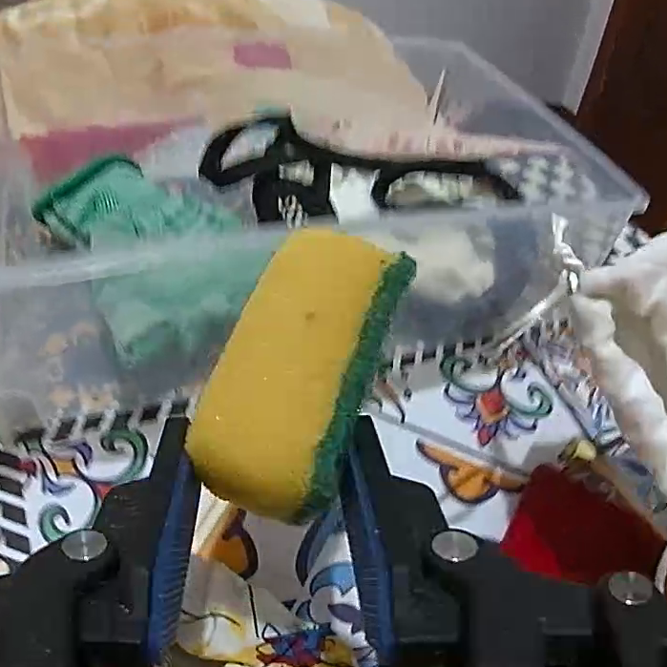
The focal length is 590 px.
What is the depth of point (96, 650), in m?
0.065
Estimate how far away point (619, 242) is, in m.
0.316
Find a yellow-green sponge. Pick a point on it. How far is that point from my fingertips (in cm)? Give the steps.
Where the fingertips would meet: at (270, 440), depth ≈ 13.1 cm
Yellow-green sponge: at (301, 368), depth ≈ 11.2 cm
Ahead = object depth - fingertip depth = 11.2 - 13.1 = -1.9 cm
Right of the fingertips ≈ 0.6 cm
Down from the fingertips ≈ -1.9 cm
Straight-line distance = √(ahead² + right² + down²) = √((-1.9)² + 0.6² + (-1.9)²) = 2.8 cm
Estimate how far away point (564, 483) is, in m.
0.190
